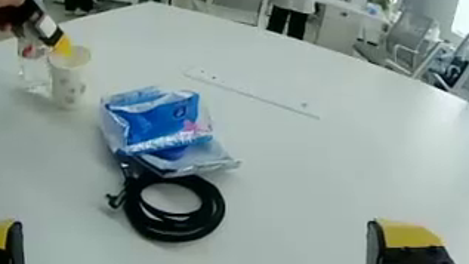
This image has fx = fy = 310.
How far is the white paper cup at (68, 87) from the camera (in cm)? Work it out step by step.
True size ≈ 7.9 cm
Opposite edges: (68, 55), (68, 109)
Apparent size = 109 − 55 = 54 px
Distance from the camera = focal length × true size / apparent size = 310 × 7.9 / 54 = 45.4 cm
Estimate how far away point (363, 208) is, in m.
0.352
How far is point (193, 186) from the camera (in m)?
0.340
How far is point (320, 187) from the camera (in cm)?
38.0
